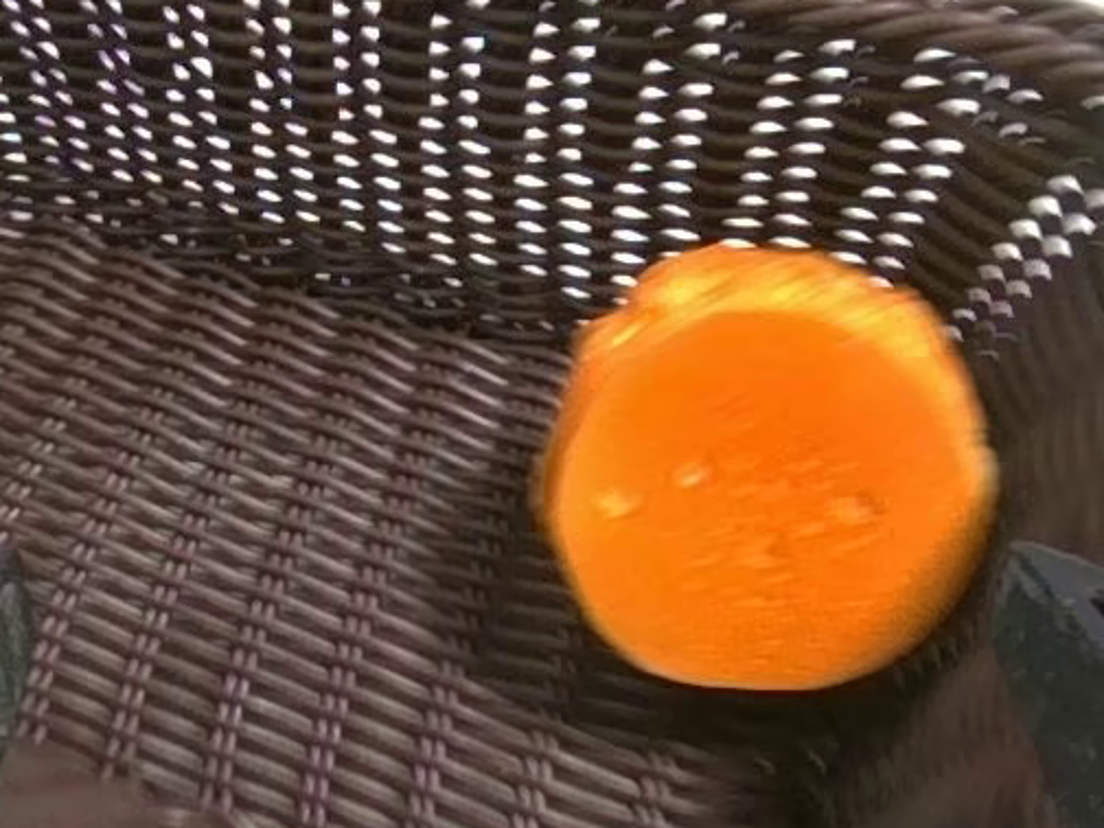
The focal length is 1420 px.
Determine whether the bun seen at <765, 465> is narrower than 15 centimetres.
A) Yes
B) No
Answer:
A)
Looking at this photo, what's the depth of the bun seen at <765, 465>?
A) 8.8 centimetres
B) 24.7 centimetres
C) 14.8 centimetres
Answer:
B)
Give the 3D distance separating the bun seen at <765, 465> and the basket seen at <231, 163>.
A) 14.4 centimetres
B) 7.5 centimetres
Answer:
A)
